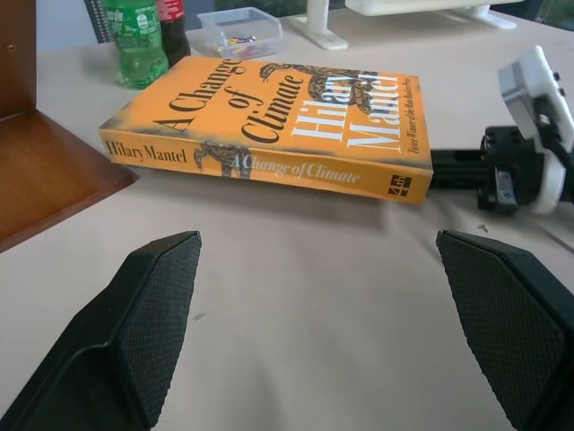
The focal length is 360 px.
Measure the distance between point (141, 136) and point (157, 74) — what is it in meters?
0.237

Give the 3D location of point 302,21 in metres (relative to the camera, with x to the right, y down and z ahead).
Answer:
(0.030, -0.365, 0.656)

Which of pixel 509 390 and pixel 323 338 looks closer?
pixel 509 390

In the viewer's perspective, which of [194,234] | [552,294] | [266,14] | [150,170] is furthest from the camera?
[266,14]

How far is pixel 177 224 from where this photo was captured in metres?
0.275

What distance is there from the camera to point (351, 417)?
0.172m

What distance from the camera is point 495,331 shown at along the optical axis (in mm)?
74

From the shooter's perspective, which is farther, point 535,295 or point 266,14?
point 266,14

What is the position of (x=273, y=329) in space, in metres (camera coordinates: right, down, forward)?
(-0.008, 0.067, 0.209)

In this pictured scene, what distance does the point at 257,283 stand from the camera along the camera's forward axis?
0.233 metres

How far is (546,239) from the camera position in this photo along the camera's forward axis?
0.255 meters

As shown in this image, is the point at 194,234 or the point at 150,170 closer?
the point at 194,234

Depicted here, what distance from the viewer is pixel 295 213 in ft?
0.929

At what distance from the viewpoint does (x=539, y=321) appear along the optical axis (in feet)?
0.202

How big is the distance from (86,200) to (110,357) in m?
0.273

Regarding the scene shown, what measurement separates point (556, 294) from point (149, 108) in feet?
0.966

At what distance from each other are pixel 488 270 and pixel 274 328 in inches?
5.97

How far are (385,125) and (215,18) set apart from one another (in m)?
0.440

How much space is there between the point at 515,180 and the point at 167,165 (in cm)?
25.5

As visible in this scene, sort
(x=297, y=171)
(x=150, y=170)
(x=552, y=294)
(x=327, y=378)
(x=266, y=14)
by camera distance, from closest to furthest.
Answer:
(x=552, y=294) → (x=327, y=378) → (x=297, y=171) → (x=150, y=170) → (x=266, y=14)

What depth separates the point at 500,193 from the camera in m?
0.250

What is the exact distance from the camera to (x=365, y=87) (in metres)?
0.316

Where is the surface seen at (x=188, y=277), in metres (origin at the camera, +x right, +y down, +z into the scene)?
(-0.026, 0.016, 0.093)
